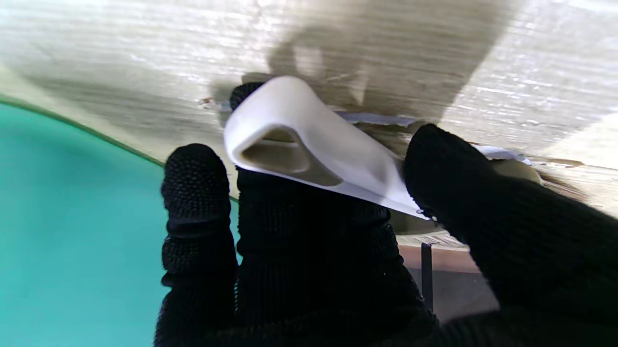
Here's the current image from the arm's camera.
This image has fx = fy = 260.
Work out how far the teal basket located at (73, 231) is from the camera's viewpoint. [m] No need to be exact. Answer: 0.11 m
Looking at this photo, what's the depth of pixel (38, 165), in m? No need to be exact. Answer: 0.10 m
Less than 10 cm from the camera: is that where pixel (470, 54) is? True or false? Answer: true
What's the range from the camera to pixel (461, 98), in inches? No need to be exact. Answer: 3 in
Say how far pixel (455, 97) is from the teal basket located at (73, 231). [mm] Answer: 150 mm
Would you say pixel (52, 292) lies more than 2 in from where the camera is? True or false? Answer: true
